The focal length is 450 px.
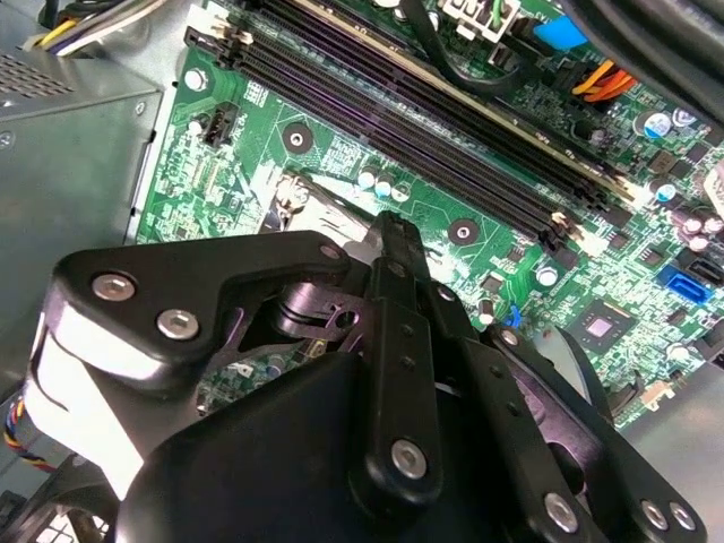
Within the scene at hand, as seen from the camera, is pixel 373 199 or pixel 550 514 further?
pixel 373 199

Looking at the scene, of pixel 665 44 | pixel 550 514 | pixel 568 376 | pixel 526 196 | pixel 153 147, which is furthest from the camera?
pixel 153 147

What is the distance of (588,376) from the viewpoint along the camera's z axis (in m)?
0.141

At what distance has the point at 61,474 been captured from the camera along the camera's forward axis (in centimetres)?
16.8

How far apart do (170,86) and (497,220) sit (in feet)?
0.466

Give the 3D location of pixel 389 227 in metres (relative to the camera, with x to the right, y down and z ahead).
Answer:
(0.009, -0.013, 0.148)

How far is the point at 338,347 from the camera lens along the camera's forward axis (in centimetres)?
11.0

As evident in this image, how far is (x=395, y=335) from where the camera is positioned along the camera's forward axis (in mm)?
90

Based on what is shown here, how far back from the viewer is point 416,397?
0.249ft

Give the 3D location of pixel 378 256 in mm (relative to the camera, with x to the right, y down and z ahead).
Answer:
(5, -4, 134)

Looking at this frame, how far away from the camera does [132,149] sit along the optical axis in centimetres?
18.5

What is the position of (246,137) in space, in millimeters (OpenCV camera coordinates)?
(-45, -52, 176)

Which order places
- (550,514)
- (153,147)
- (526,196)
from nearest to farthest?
(550,514) → (526,196) → (153,147)

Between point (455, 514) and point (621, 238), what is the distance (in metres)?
0.140

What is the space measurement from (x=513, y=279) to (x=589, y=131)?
0.213 ft

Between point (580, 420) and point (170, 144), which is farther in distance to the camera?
point (170, 144)

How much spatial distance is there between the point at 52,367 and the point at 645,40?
0.126m

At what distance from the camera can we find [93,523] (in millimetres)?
175

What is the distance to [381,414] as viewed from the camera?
0.225 feet

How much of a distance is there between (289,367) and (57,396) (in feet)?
0.506

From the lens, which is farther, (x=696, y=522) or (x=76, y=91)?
(x=76, y=91)

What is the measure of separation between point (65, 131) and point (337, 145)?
0.090m

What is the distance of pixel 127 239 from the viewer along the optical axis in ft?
0.715
